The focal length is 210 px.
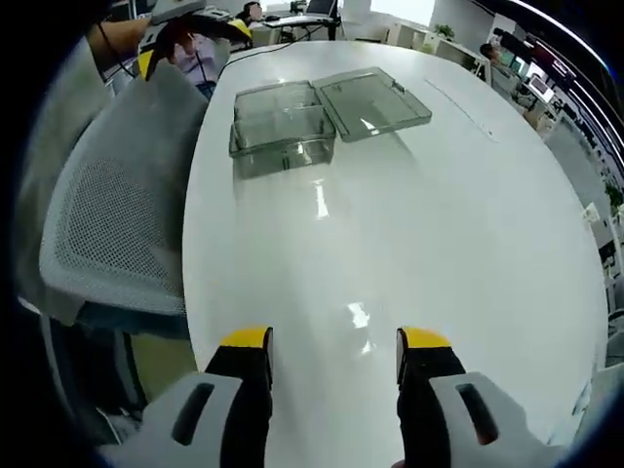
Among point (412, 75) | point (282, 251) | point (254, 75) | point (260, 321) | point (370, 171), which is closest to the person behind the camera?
point (260, 321)

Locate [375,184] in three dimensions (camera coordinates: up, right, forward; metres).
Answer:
(0.061, 0.055, 0.230)

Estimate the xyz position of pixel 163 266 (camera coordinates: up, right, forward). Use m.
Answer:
(-0.031, -0.175, 0.165)

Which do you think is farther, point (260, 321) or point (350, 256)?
point (350, 256)

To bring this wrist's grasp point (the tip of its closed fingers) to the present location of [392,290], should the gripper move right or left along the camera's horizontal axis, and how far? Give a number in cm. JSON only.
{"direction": "right", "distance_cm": 4.8}

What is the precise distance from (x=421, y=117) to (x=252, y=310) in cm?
27.1

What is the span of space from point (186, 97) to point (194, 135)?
0.097 metres

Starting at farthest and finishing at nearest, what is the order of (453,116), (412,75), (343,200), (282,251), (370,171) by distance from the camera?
(412,75), (453,116), (370,171), (343,200), (282,251)

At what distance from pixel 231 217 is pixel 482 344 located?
0.309 metres

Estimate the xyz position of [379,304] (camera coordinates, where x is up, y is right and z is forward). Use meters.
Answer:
(-0.061, 0.046, 0.174)

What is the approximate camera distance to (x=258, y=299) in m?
0.170

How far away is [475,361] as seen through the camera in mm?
147

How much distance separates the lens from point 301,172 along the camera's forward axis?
0.232 m

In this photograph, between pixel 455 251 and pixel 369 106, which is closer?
pixel 455 251

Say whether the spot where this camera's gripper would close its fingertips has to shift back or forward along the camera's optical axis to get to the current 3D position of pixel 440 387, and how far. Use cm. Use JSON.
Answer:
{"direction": "back", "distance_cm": 7.8}

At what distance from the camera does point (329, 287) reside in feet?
0.587

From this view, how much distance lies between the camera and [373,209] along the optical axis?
0.215m

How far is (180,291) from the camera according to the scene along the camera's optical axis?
17.2 cm

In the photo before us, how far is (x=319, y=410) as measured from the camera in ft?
0.428

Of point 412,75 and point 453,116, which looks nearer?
point 453,116

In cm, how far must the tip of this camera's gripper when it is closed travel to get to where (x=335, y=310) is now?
4.4

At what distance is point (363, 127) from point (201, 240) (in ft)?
0.719

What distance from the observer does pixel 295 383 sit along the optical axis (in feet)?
0.463

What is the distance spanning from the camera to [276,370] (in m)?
0.145

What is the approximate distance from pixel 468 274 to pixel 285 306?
196 millimetres

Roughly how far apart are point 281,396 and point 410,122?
309 millimetres

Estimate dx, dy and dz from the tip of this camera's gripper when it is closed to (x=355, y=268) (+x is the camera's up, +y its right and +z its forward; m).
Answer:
(0.026, 0.014, 0.060)
